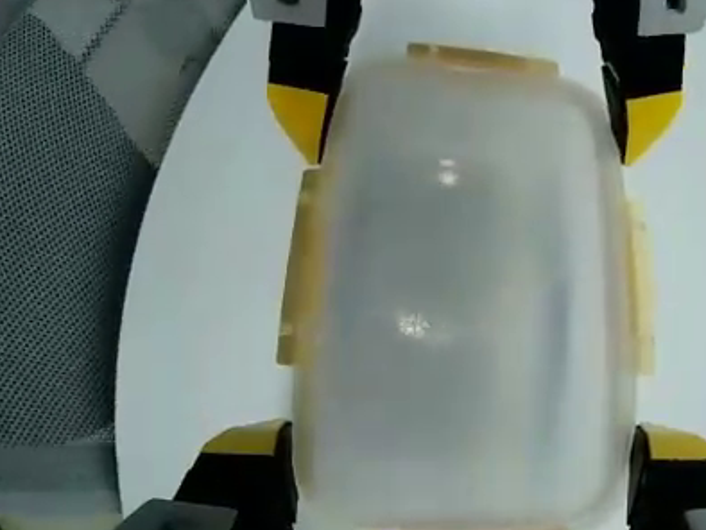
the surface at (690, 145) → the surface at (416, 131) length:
21 cm.
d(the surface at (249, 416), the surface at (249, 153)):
15 cm.
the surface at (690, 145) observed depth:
18 cm.
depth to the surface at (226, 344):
19 cm.
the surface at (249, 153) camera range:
22 cm.
